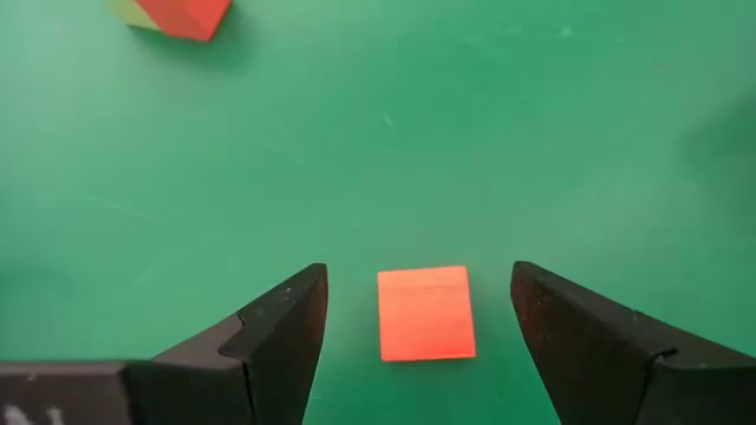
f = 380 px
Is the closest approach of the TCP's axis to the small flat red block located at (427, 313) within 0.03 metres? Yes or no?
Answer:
Yes.
